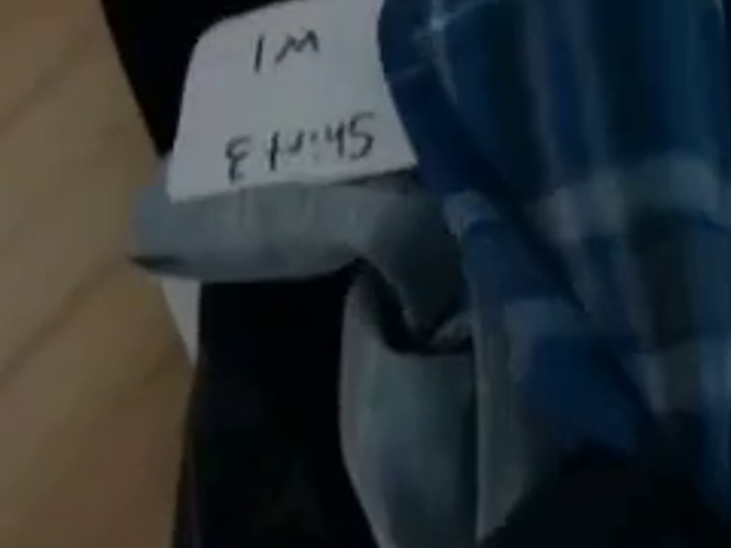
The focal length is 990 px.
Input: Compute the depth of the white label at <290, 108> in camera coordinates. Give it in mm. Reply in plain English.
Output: The white label at <290, 108> sits about 155 millimeters away.
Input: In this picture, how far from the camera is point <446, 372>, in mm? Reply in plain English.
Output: Approximately 136 millimeters.
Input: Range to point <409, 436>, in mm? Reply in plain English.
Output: It's roughly 136 millimeters from the lens.
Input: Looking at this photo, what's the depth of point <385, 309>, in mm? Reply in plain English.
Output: That's 145 millimeters.
